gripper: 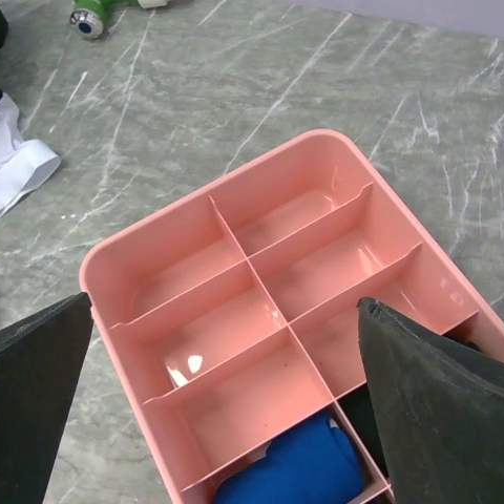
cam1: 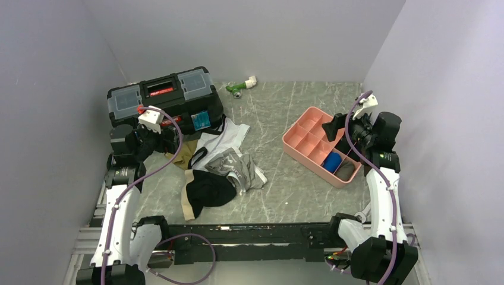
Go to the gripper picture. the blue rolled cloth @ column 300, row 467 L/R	right
